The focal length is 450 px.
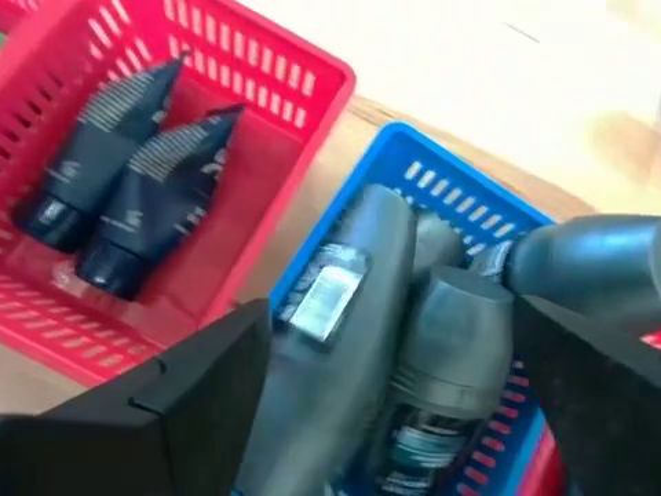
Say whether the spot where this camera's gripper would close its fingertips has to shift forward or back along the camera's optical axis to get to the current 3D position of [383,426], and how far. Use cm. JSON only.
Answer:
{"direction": "forward", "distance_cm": 2.5}

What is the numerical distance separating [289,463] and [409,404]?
0.038 m

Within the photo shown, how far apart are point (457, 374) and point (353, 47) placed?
0.661ft

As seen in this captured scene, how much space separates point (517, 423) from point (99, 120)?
0.204 metres

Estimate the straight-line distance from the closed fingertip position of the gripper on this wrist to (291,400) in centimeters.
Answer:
3.8

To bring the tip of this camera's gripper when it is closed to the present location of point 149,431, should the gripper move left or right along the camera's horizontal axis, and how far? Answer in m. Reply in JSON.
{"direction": "left", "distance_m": 0.041}

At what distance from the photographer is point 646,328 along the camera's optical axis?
0.419ft

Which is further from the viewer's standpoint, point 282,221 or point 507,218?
point 282,221

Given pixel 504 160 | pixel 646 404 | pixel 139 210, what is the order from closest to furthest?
1. pixel 646 404
2. pixel 139 210
3. pixel 504 160

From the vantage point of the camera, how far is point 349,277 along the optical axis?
13.0cm

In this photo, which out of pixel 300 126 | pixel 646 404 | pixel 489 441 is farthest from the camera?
pixel 300 126

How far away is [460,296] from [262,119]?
0.492 feet

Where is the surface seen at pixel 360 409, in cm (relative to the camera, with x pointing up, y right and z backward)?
(-4.5, 0.8, -12.4)

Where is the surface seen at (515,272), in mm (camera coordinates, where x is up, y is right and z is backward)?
(-8, 63, -147)

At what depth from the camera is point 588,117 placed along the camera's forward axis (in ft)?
0.881

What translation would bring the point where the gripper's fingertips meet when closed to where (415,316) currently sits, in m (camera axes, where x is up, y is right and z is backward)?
(-0.002, 0.007, -0.025)

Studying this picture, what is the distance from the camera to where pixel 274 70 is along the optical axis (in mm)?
201

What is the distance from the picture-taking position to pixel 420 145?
0.168 metres

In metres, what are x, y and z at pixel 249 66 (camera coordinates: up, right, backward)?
(0.083, -0.036, -0.206)

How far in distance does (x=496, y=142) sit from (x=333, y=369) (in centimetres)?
19.0

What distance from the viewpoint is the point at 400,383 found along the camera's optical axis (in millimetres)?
131

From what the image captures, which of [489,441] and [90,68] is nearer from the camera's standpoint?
[489,441]

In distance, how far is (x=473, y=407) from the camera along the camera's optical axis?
12.6 centimetres

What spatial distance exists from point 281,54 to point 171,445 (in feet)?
0.553

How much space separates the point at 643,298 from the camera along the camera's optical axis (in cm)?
12.2

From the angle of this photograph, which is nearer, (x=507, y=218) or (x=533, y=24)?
(x=507, y=218)

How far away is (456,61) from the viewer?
10.39 inches
